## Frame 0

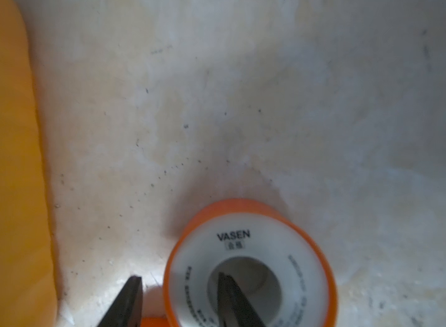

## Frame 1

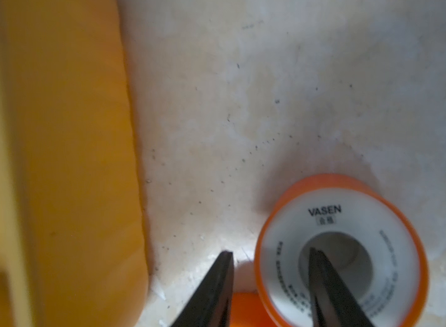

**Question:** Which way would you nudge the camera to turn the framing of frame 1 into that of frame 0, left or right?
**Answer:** right

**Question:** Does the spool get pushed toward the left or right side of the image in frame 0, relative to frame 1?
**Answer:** left

